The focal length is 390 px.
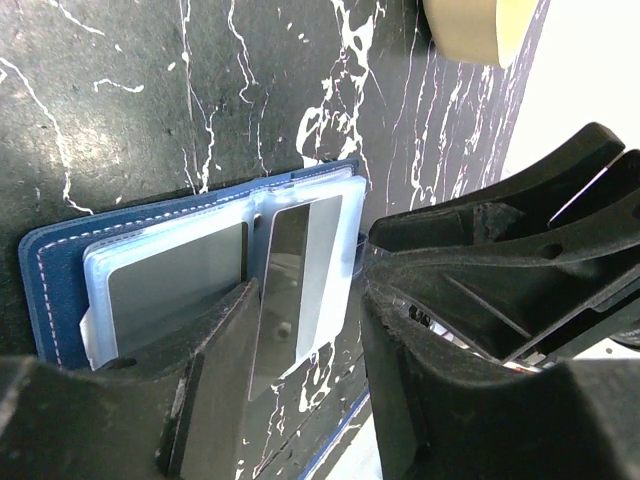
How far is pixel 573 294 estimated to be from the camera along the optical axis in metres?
0.16

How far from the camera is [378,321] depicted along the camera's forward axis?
10.9cm

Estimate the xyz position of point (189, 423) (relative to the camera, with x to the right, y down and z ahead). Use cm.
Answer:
(-2.2, 3.3, 7.1)

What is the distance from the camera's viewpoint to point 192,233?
0.392 feet

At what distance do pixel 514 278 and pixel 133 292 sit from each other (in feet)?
0.51

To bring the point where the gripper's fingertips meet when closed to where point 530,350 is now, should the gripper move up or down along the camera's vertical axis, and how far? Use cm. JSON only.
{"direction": "down", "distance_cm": 3.3}

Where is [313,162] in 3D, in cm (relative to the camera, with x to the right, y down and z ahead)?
(0.0, -3.7, 18.1)

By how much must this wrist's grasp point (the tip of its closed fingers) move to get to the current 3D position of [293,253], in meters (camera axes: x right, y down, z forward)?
(-0.006, -0.014, 0.013)

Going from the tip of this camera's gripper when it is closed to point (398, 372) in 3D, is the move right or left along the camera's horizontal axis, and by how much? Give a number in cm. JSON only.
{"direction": "right", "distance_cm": 2.0}

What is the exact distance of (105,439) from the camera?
0.05 meters

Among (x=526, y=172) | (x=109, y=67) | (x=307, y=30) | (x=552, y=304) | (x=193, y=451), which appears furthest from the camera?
(x=526, y=172)

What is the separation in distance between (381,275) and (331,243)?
0.03m

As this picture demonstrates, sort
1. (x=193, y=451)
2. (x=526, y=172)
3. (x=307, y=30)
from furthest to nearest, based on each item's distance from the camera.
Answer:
1. (x=526, y=172)
2. (x=307, y=30)
3. (x=193, y=451)

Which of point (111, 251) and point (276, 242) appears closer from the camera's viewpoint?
point (111, 251)

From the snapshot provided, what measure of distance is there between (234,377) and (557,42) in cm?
66.4

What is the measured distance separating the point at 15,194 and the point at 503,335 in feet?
0.65

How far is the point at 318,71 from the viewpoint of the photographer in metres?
0.16

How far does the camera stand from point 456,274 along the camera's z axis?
0.602 feet

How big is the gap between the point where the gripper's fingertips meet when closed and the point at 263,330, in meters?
0.03

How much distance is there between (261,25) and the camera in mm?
130

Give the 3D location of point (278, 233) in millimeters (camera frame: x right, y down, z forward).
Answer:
(-13, -3, 150)

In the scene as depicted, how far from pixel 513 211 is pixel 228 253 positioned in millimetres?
142

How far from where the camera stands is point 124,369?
69 mm

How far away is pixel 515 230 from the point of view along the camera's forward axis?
0.20m

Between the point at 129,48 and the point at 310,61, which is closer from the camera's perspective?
the point at 129,48

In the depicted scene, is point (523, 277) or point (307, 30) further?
point (523, 277)

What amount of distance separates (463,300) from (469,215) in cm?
4.3
